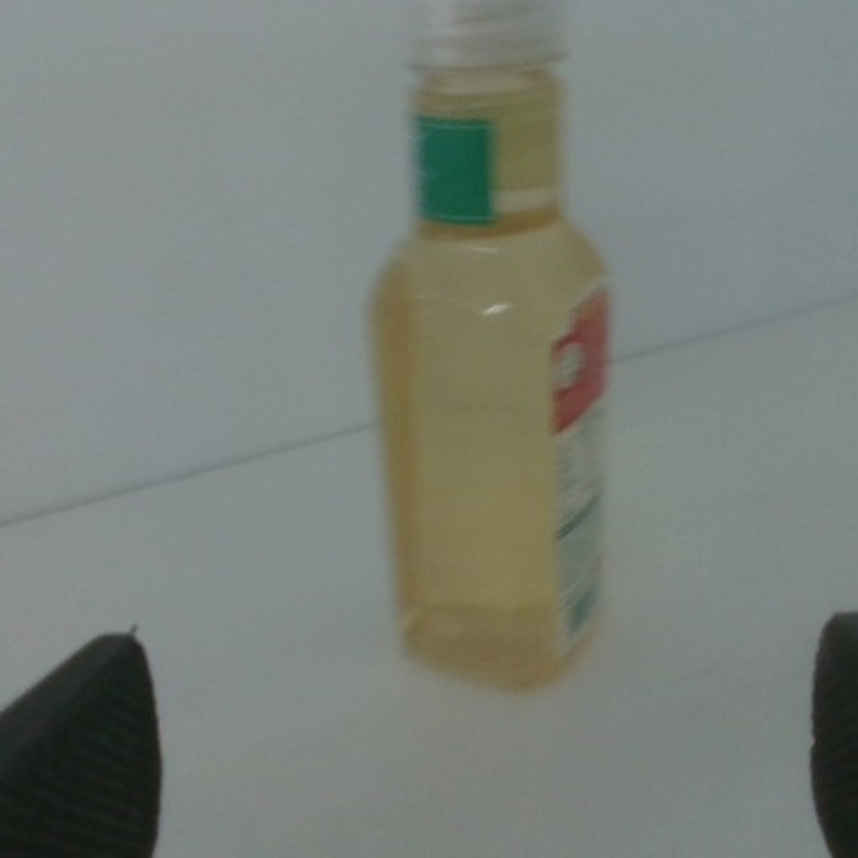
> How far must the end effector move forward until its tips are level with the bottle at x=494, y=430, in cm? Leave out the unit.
16.9
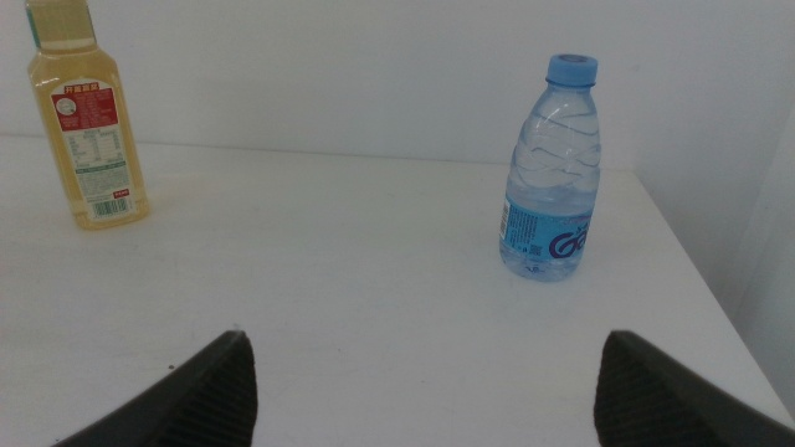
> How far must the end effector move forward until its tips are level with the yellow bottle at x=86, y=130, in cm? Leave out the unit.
33.0
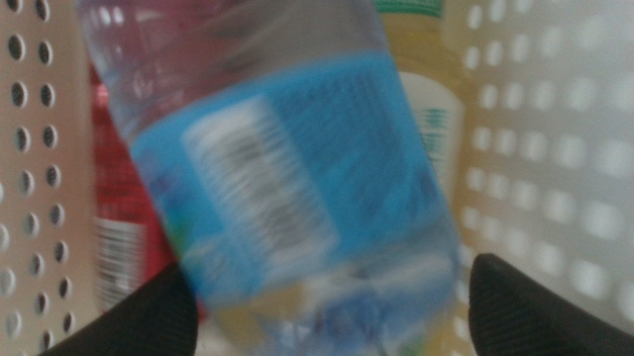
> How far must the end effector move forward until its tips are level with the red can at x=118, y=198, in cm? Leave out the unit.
5.7
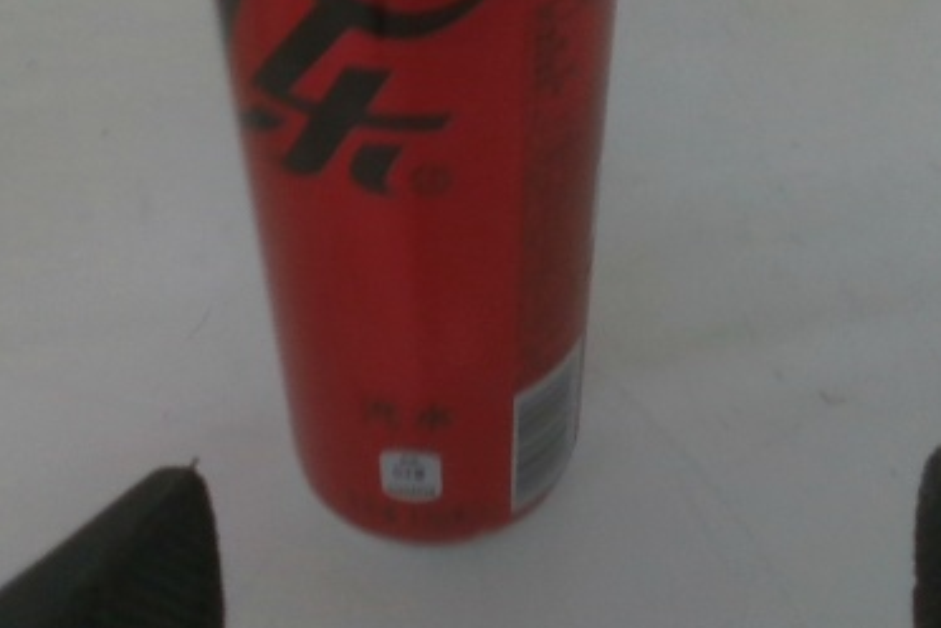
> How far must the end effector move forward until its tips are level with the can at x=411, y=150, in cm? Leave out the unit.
4.0
